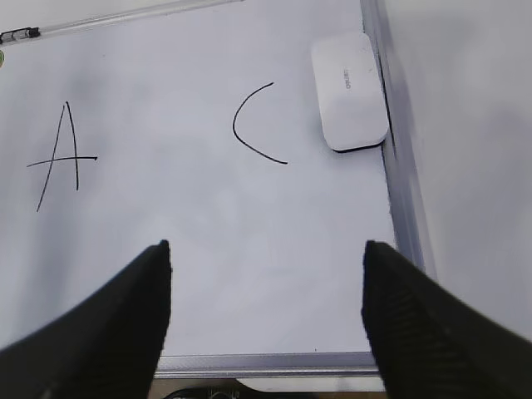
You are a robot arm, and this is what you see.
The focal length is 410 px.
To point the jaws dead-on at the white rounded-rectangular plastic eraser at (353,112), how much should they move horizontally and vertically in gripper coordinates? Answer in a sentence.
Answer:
It's 9.1 centimetres to the right and 2.6 centimetres down.
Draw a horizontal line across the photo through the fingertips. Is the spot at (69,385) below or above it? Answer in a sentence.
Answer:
In the photo, the spot at (69,385) is below the fingertips.
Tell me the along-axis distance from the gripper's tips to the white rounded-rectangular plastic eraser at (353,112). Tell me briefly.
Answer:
28.1 centimetres along the approach axis.
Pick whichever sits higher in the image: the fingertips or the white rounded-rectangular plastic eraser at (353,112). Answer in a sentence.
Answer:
In the image, the white rounded-rectangular plastic eraser at (353,112) appears higher than the fingertips.
